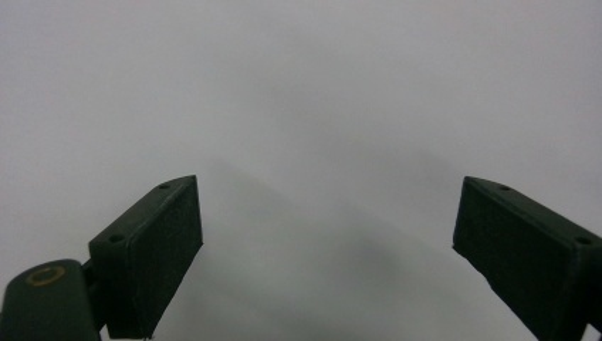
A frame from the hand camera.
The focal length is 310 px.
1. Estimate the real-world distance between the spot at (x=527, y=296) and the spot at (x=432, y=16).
152 millimeters
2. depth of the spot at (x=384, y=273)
120 millimeters
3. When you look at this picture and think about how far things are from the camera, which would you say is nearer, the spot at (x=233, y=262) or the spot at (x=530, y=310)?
The spot at (x=530, y=310)
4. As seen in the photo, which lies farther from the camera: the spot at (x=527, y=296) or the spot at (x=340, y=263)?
The spot at (x=340, y=263)
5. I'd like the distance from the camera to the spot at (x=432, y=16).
170 millimeters
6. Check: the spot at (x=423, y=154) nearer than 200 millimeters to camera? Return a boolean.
True
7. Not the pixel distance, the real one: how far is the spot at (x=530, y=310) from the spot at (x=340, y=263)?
60 millimeters
